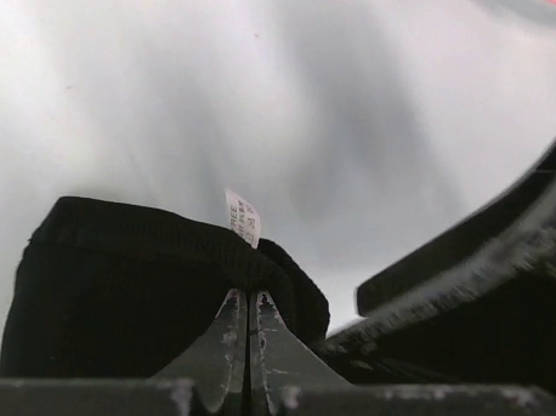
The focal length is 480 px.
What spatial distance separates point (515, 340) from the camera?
0.099 metres

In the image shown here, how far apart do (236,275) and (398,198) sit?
4.28 inches

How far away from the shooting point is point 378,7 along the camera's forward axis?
0.234m

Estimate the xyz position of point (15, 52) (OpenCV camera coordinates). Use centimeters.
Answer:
(-11.2, -6.6, 20.1)

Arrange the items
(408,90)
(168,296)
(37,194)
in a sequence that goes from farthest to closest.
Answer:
(408,90)
(37,194)
(168,296)

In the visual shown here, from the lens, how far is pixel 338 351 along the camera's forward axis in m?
0.114

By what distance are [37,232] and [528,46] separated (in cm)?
24.7

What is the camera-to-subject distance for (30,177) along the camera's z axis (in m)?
0.202

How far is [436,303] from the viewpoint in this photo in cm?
10.4

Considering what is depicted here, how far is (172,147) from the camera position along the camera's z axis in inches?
8.44

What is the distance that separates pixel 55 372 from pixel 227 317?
9.5 centimetres

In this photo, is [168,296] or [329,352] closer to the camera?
[329,352]

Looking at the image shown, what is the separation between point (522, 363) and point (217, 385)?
6.4 cm

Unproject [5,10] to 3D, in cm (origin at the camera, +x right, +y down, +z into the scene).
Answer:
(-11.5, -8.3, 20.0)

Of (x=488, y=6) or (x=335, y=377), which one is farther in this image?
(x=488, y=6)

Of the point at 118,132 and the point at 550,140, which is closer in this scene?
the point at 118,132

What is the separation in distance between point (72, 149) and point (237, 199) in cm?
7.5

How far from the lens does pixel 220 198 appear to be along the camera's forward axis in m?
0.218

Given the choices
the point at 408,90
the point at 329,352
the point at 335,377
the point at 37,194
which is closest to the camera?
the point at 335,377

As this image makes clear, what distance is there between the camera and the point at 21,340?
175mm

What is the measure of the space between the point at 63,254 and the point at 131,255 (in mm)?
28

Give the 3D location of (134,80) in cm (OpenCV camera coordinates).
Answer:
(-6.4, -5.6, 21.1)

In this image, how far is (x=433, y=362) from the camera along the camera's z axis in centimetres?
10.4
